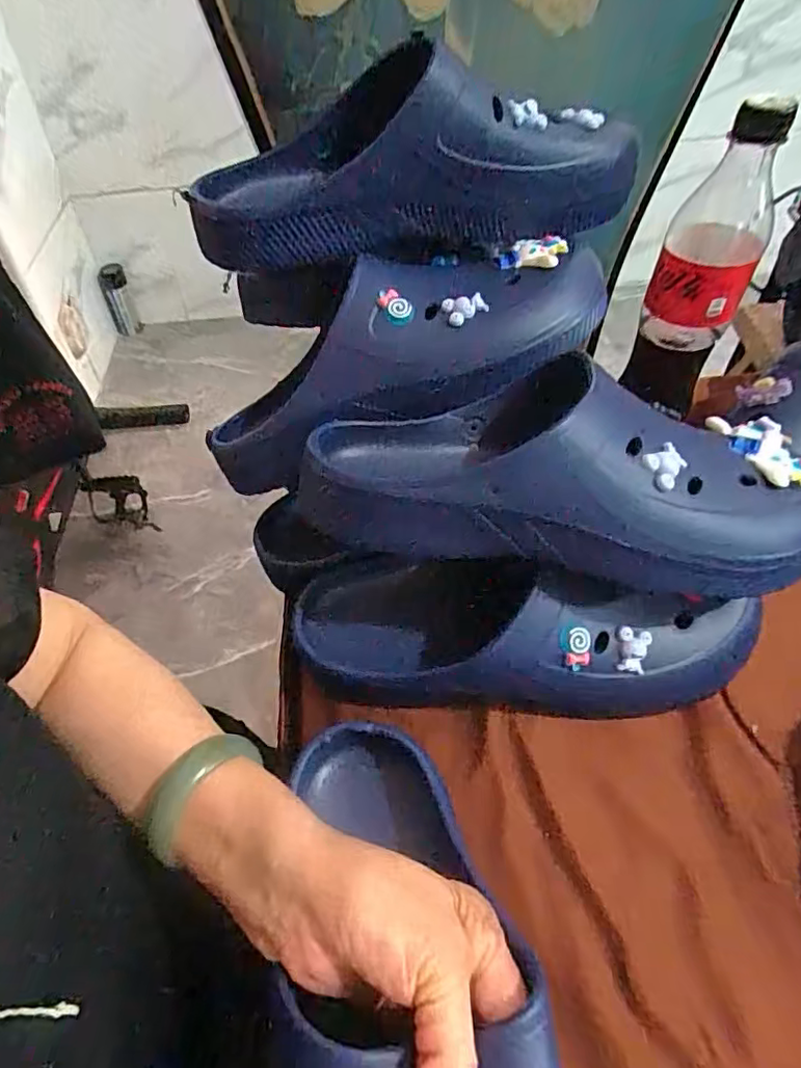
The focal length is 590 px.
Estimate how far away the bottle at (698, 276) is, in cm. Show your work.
Endpoints: (786, 98), (643, 400)
Physical size ≈ 24.2 cm
Apparent size = √((786 − 643)² + (400 − 98)²) = 334 px
Depth = focal length × physical size / apparent size = 590 × 24.2 / 334 = 42.7 cm
